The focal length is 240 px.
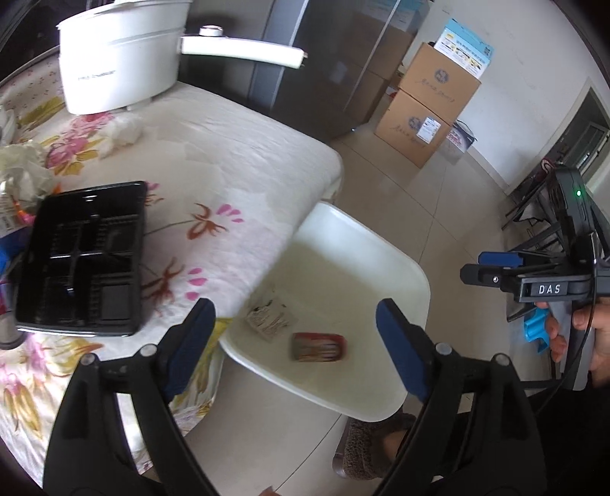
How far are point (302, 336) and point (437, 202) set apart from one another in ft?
3.058

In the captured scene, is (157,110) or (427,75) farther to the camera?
(427,75)

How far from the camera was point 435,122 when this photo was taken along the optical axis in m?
0.888

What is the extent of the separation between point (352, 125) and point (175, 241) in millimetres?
980

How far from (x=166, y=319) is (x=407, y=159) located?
1.271 m

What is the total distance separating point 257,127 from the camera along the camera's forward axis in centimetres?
29.0

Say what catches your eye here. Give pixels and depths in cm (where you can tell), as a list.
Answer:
- floral-clothed table [214,160]: 23.0 cm
- red can [319,346]: 41.3 cm
- crumpled white wrapper [272,317]: 44.0 cm
- white bin [403,267]: 31.2 cm
- black compartment tray [82,255]
- white pot [122,64]

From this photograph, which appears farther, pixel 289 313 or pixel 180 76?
pixel 180 76

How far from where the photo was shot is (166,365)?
62 millimetres

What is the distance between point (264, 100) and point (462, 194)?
1331mm

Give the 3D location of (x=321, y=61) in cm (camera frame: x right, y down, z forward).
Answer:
(6.0, -39.7, 40.7)

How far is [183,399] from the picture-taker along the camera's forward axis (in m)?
0.144

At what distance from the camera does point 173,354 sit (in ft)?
0.217

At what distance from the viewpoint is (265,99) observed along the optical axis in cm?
41.7

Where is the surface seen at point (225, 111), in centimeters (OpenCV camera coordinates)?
(-10.1, -18.9, 29.7)

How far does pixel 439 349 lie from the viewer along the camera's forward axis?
2.64 inches

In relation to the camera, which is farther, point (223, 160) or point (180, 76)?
point (180, 76)

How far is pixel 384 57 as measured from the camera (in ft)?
2.085
